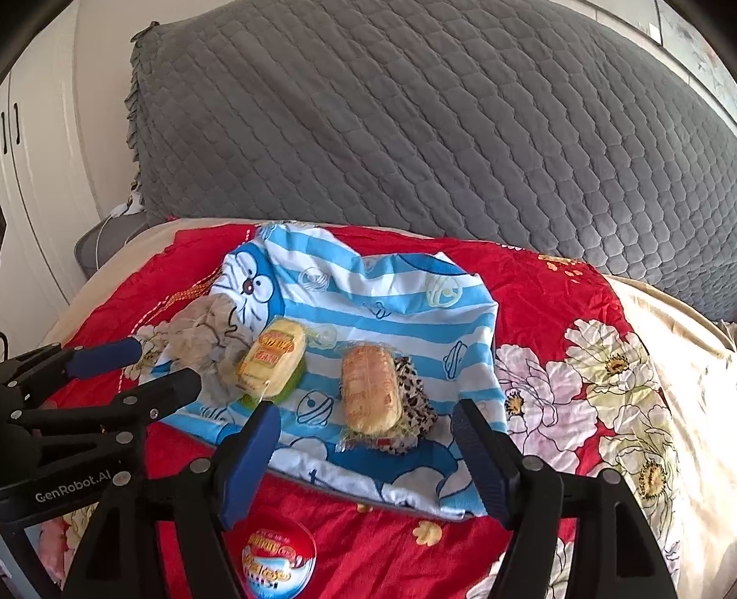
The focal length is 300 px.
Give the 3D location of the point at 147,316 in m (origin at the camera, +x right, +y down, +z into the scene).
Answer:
(-0.302, 0.015, 0.320)

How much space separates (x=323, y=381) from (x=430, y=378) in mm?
102

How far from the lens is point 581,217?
450 mm

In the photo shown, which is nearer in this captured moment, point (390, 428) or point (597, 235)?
point (390, 428)

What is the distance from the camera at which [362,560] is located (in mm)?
148

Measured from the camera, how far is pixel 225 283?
11.95 inches

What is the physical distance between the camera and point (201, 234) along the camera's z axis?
470mm

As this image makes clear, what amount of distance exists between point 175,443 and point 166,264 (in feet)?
1.05

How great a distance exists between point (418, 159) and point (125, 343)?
498 millimetres

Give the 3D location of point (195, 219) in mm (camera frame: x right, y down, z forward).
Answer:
(-398, -194, 585)

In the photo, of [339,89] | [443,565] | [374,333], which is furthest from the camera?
[339,89]

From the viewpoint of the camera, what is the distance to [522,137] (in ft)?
1.35

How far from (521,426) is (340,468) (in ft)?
0.53

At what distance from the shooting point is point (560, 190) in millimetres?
440

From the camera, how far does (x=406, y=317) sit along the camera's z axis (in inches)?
12.47

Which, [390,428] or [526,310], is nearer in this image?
[390,428]

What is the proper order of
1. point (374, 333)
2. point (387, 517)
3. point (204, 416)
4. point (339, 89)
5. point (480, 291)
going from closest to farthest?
point (387, 517), point (204, 416), point (480, 291), point (374, 333), point (339, 89)

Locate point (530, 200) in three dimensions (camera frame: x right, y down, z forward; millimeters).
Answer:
(295, -190, 465)

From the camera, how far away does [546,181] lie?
440mm

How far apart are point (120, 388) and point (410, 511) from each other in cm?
33.6

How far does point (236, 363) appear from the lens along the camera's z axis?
242 mm

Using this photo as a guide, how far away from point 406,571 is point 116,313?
475 mm

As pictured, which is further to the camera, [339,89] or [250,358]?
[339,89]
